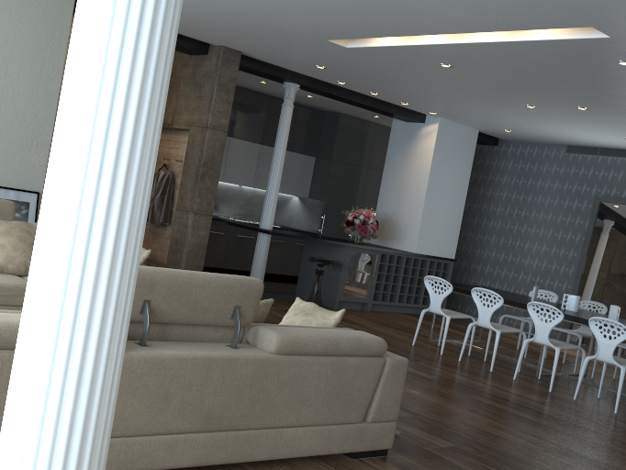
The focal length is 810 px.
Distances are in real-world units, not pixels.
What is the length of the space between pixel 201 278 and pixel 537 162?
32.4ft

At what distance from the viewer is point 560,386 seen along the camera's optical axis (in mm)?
8159

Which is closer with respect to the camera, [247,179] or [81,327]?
[81,327]

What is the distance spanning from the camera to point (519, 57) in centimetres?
720

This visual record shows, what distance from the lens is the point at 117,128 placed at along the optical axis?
4.33 feet

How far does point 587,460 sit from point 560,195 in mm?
7576

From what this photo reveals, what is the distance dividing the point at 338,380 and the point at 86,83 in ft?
10.6

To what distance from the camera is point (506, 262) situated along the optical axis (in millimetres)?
13028

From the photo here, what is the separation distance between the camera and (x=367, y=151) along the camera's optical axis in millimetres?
14290

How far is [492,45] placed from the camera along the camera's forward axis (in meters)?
6.96

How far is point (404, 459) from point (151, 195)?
21.3ft

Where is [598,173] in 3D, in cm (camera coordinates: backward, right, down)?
(-1193, 426, -91)

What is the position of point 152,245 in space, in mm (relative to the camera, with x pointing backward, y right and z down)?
(-10484, -2031, 136)

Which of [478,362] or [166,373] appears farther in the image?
[478,362]

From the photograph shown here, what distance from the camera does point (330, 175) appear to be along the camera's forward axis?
13.8 m

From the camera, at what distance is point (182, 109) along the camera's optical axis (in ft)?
33.2

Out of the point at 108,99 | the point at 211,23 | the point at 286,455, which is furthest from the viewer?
the point at 211,23

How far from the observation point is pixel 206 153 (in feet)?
31.6

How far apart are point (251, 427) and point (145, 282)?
91 cm

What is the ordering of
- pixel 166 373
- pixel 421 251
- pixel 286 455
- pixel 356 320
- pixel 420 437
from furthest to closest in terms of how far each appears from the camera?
pixel 421 251, pixel 356 320, pixel 420 437, pixel 286 455, pixel 166 373

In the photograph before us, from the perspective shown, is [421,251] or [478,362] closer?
[478,362]

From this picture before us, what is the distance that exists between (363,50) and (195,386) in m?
5.29

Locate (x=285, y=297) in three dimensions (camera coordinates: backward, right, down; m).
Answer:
(-11.61, -0.38, 0.90)
